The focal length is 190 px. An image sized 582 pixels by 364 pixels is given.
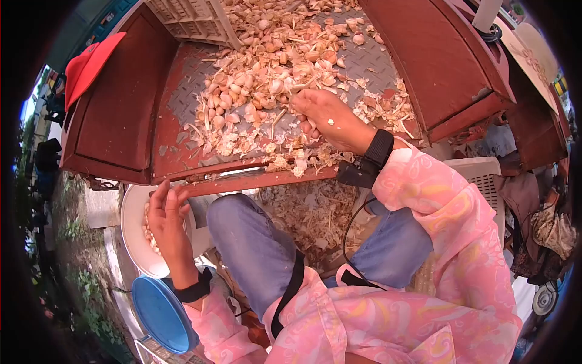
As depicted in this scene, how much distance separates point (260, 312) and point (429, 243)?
0.39 meters

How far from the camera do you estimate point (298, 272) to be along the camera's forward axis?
0.40 metres

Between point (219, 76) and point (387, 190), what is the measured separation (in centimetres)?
39.3

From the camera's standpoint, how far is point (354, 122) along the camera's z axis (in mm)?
213

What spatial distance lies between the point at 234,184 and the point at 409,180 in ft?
0.94

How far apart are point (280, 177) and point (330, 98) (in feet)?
0.54

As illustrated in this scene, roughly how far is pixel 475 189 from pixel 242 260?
1.341ft

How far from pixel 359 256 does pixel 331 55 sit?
1.475 ft

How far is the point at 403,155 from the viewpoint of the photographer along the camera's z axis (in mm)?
201

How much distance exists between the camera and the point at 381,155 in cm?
18.9

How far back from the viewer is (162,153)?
1.124 feet

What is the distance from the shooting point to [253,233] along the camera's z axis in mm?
347

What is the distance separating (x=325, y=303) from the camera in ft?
0.85

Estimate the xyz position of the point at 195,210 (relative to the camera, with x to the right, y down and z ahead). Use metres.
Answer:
(-0.347, 0.083, 0.562)

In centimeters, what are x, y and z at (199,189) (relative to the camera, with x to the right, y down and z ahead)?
(-18.7, 0.7, 32.1)

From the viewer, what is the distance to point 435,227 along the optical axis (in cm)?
21.3

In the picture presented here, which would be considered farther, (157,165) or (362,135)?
(157,165)

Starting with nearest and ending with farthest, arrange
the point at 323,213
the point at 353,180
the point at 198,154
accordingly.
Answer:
1. the point at 353,180
2. the point at 198,154
3. the point at 323,213

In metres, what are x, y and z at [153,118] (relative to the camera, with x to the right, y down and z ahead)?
(-0.353, -0.162, 0.331)

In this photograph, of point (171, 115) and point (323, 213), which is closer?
point (171, 115)

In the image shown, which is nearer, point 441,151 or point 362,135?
point 362,135

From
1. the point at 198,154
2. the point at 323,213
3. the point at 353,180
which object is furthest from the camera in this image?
the point at 323,213

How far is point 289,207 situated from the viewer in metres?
0.70
